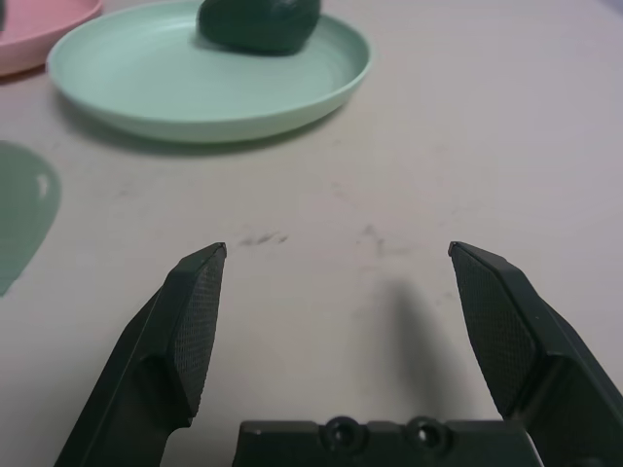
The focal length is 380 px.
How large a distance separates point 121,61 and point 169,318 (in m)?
0.24

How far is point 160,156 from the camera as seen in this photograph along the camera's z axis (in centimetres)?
20.1

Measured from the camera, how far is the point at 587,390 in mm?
69

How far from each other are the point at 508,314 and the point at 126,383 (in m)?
0.08

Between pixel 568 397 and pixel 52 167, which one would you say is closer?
pixel 568 397

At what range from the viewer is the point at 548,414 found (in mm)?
78

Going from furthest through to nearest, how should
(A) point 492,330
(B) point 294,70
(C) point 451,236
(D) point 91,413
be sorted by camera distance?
(B) point 294,70 > (C) point 451,236 > (A) point 492,330 > (D) point 91,413

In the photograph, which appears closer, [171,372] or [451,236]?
[171,372]

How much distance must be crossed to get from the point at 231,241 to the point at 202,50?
0.632 ft

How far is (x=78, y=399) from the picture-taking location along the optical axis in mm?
112

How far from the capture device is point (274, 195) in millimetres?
184

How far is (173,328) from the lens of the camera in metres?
0.09

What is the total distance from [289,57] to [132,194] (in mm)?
166

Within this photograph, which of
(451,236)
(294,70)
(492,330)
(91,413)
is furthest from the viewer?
(294,70)

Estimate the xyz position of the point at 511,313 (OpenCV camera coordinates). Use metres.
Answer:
(0.047, 0.018, 0.087)

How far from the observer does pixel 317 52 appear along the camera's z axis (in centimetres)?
28.3

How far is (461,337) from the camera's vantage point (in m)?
0.14

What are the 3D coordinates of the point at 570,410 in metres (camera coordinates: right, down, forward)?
(0.051, 0.034, 0.072)

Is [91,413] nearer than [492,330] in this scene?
Yes

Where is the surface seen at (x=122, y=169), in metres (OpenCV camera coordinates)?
(-0.093, -0.032, 0.192)

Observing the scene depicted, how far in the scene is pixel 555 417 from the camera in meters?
0.08
